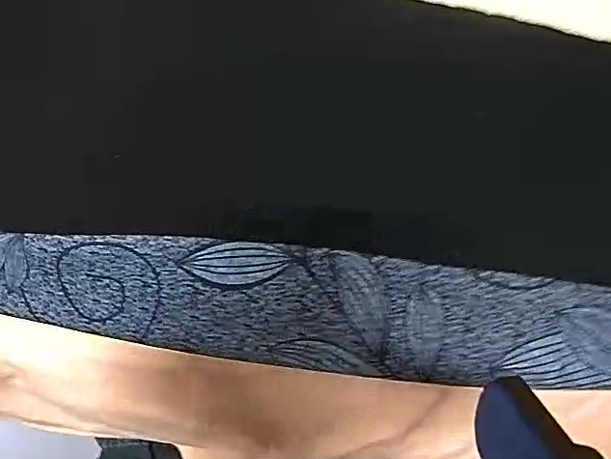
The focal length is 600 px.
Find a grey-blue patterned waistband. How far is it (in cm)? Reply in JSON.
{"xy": [251, 302], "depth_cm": 26.8}
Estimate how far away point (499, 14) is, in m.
0.250
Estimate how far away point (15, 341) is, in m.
0.316
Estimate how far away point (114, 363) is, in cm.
30.3
